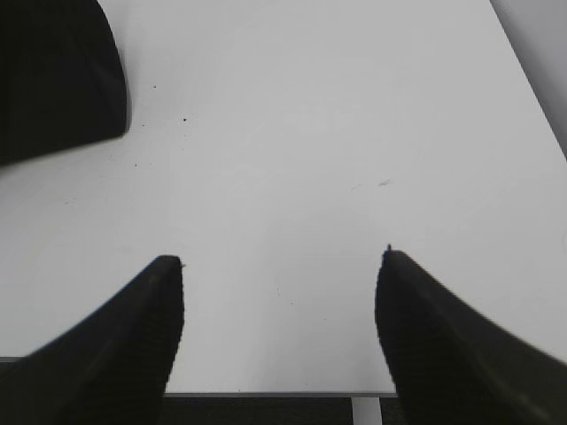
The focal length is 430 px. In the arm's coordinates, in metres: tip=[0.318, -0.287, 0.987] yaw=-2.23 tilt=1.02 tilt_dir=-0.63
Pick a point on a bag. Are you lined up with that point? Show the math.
Bag: at (54, 71)
Spot straight below the gripper: (287, 411)
Offset right in the picture ≈ -0.199 m
Offset up in the picture ≈ 0.262 m
Picture right, in the arm's axes = (cos(yaw), sin(yaw)) = (cos(-2.23), sin(-2.23)) = (-0.612, -0.790)
Picture up, in the arm's axes = (-sin(yaw), cos(yaw)) = (0.790, -0.612)
Move = offset right × picture right + offset up × picture up = -0.199 × (-0.612, -0.790) + 0.262 × (0.790, -0.612) = (0.329, -0.003) m
Target = tip + move = (0.318, -0.287) + (0.329, -0.003) = (0.647, -0.290) m
Distance to move = √(0.329² + (-0.003)²) = 0.329 m
Lined up (within 0.02 m)? 0.329 ≥ 0.02, so no
